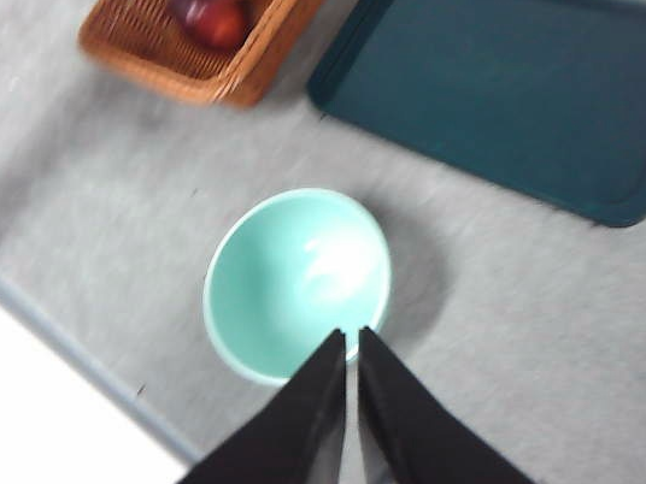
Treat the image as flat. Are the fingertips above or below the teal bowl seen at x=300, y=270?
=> below
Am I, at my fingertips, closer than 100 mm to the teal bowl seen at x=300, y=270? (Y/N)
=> N
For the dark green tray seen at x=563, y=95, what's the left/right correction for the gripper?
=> right by 145 mm
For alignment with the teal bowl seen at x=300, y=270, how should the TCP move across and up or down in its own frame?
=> left by 35 mm, down by 103 mm
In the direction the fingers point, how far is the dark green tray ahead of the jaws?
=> 270 mm
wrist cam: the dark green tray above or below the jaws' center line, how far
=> up by 14 mm
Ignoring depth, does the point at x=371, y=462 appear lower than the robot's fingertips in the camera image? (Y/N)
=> Y
